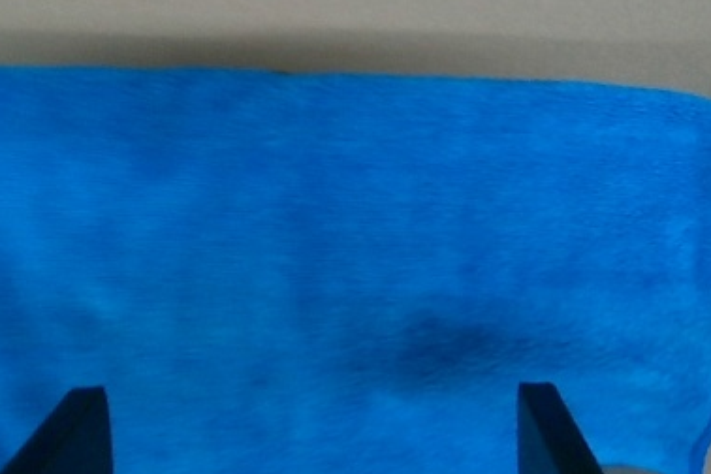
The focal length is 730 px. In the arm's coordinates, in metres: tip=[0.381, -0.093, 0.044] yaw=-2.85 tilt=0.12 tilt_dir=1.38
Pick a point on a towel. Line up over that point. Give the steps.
Towel: pixel (309, 275)
Going straight down, the gripper lands at: (333, 301)
Gap right in the image ≈ -0.007 m
Gap up in the image ≈ 0.008 m
Image right, in the arm's axes = (cos(yaw), sin(yaw)) = (cos(-2.85), sin(-2.85)) = (-0.958, -0.287)
Image up, in the arm's axes = (-sin(yaw), cos(yaw)) = (0.287, -0.958)
Move = gap right × image right + gap up × image up = -0.007 × (-0.958, -0.287) + 0.008 × (0.287, -0.958) = (0.009, -0.006) m
Target = tip + move = (0.381, -0.093) + (0.009, -0.006) = (0.390, -0.099) m
Distance to move = √(0.009² + (-0.006)²) = 0.011 m
Lined up to begin with (within 0.02 m)? 0.011 < 0.02, so yes
